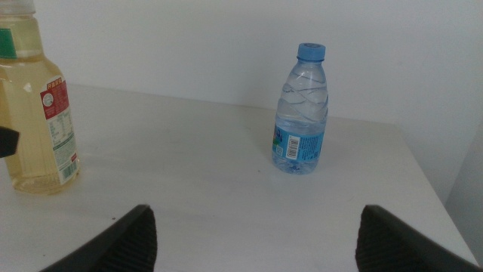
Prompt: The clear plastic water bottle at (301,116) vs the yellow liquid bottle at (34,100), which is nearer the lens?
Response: the yellow liquid bottle

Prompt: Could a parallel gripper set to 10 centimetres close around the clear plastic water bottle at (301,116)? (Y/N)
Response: Y

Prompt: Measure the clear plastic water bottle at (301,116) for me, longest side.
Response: approx. 17.1 centimetres

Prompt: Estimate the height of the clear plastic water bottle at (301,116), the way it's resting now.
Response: approx. 17.0 centimetres

